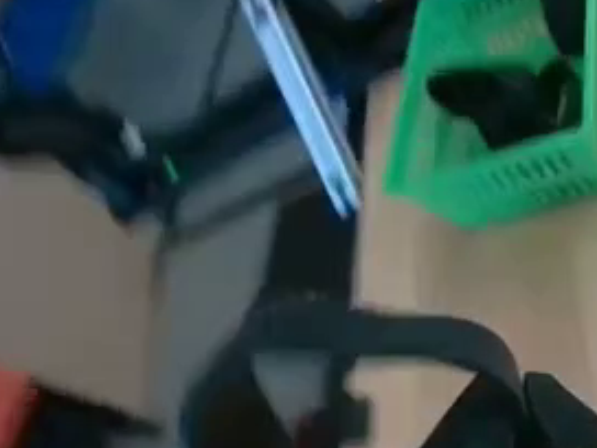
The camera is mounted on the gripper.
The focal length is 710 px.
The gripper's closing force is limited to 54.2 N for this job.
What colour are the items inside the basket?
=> The items in the basket are black.
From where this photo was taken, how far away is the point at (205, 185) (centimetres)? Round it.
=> 66
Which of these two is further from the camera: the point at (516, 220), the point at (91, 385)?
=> point at (91, 385)
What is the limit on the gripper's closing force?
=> The closing force is limited to 54.2 N.
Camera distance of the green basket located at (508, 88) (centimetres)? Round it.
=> 35
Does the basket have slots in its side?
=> Yes, it does.
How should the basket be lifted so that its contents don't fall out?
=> Keep it level and upright.
